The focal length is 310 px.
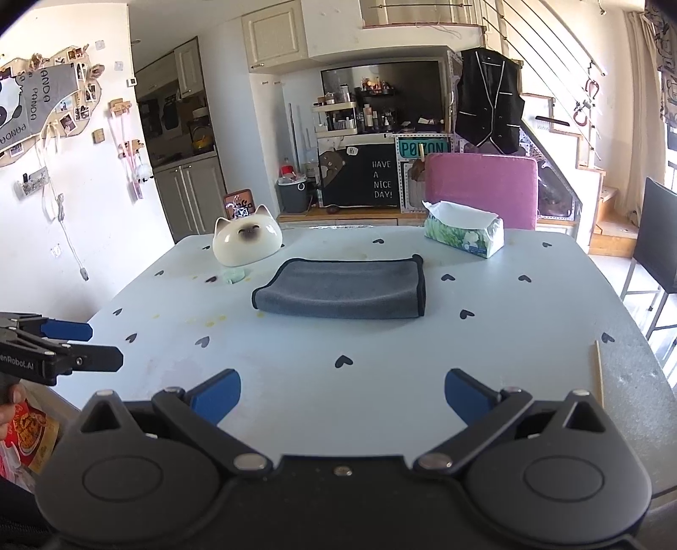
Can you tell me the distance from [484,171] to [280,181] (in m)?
1.549

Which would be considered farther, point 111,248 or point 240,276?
point 111,248

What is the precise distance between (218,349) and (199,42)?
2.588 meters

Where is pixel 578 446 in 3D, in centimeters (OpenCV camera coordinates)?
(5.2, 3.4, 5.0)

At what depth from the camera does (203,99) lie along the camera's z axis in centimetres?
209.8

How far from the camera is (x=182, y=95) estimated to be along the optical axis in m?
2.008

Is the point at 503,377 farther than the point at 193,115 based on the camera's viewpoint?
No

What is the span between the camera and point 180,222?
2.764 metres

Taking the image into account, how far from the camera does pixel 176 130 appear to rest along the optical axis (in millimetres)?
2648

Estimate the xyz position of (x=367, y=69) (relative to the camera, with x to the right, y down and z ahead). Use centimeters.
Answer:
(17.7, -175.6, 200.6)

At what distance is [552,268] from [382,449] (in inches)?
20.20

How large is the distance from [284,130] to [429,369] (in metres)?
2.582

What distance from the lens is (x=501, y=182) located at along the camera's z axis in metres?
1.692

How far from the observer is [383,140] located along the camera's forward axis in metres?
2.000

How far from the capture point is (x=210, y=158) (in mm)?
2305

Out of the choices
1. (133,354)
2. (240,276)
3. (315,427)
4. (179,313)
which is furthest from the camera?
(240,276)

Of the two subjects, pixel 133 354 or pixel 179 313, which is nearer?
pixel 133 354

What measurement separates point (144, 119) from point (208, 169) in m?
1.395

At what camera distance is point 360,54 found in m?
1.735

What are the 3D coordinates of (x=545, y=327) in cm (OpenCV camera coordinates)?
(31.4, 5.4, 42.2)

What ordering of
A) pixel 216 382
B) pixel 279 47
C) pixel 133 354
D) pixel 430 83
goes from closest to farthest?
pixel 216 382 < pixel 133 354 < pixel 279 47 < pixel 430 83

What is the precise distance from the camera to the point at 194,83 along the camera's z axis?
1.931 meters

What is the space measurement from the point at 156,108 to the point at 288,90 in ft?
5.307
